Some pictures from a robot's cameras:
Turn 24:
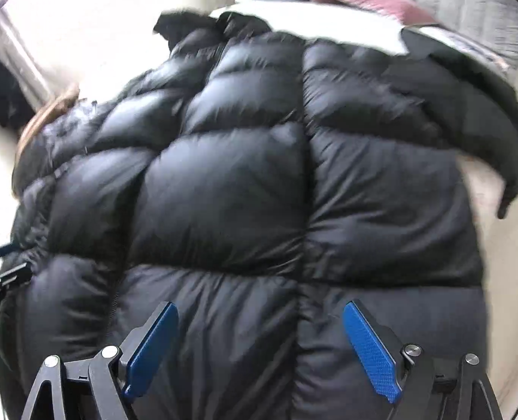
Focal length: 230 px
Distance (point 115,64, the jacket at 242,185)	53.9in.
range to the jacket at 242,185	8.3in.
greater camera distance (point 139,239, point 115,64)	Point 115,64.
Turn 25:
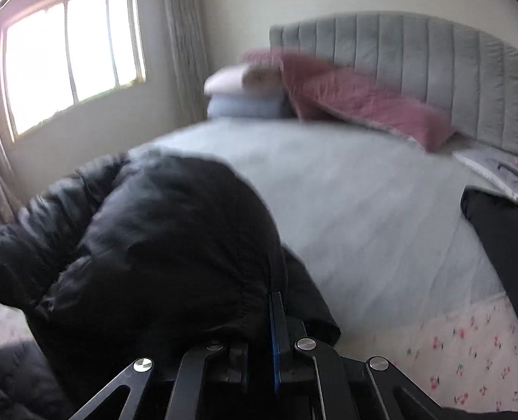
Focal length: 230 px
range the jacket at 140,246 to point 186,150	30.3in.
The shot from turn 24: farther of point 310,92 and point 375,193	Point 310,92.
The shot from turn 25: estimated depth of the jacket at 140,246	3.5in.
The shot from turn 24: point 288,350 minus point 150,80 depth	-8.3in.
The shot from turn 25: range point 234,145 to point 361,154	15.6in.
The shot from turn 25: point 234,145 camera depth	29.4in.
